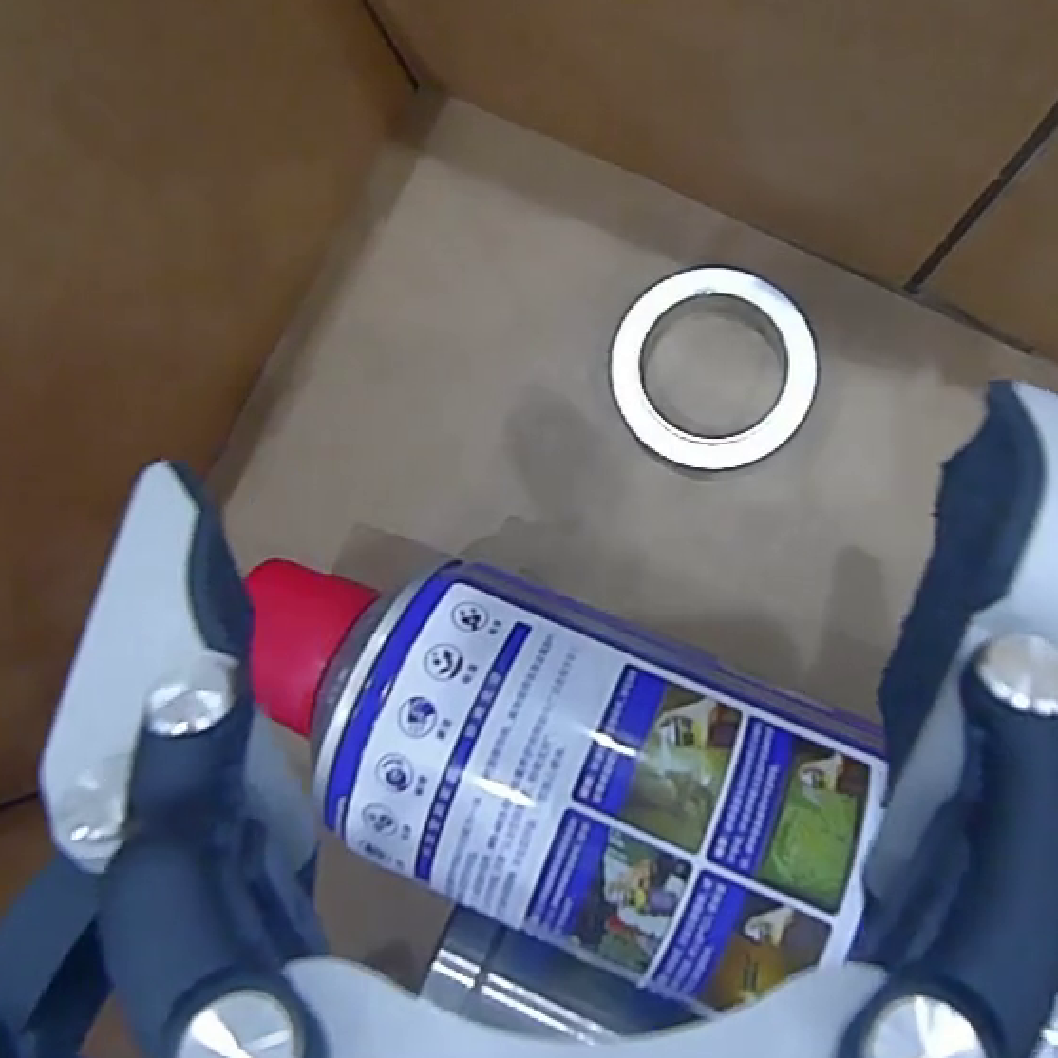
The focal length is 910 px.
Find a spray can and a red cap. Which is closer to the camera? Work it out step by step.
Spray can: pixel (563, 770), depth ≈ 16.1 cm
Red cap: pixel (310, 610), depth ≈ 19.0 cm
Comparison: 16.1 < 19.0
Closer: spray can
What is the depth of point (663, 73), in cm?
17.7
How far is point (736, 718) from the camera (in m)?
0.166
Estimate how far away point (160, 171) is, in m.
0.174
